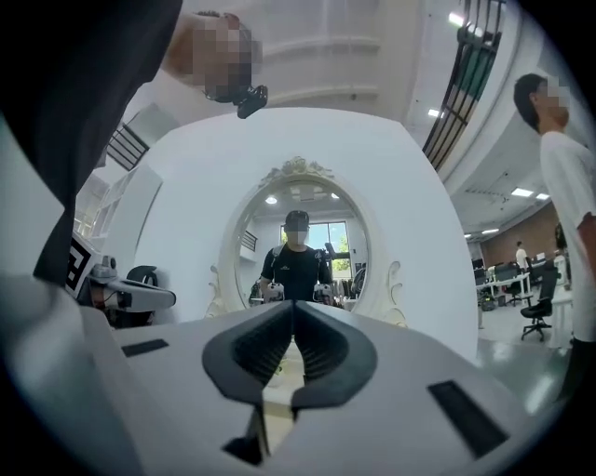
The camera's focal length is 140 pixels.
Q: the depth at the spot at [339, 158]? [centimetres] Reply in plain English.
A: The estimated depth of the spot at [339, 158] from the camera is 56.5 cm.
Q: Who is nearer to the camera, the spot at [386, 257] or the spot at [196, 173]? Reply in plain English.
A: Of the two, the spot at [386, 257] and the spot at [196, 173], the one nearest the camera is the spot at [386, 257].
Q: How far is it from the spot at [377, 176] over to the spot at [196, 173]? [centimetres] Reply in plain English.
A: Going straight from the spot at [377, 176] to the spot at [196, 173] covers 105.1 cm.
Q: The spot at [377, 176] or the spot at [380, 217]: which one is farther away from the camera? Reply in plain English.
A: Comparing how far the spot at [377, 176] and the spot at [380, 217] are from the camera, the farther is the spot at [377, 176].
